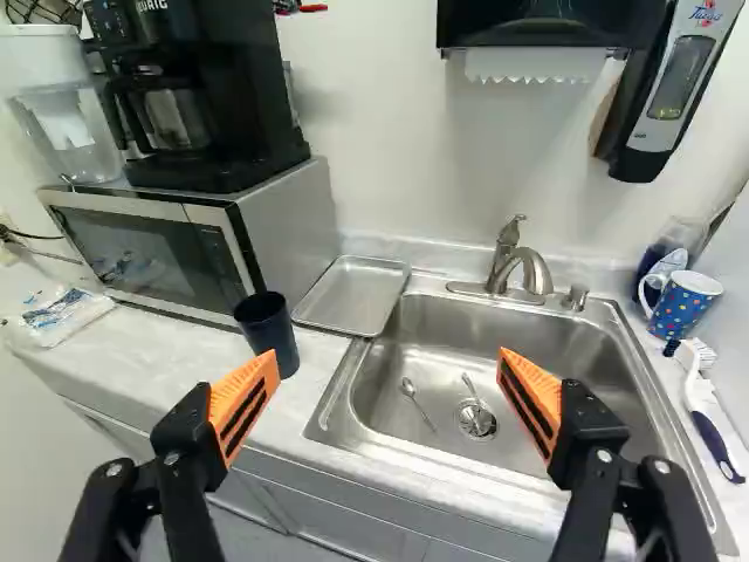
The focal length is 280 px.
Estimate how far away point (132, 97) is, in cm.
48.5
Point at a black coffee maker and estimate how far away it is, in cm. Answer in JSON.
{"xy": [201, 117], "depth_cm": 53.3}
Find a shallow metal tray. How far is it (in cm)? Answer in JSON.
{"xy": [352, 301], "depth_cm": 75.5}
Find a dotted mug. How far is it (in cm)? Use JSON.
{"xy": [691, 293], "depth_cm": 54.4}
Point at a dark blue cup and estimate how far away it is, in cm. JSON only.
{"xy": [274, 324], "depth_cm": 47.9}
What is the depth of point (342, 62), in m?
0.65
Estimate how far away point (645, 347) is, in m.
0.61
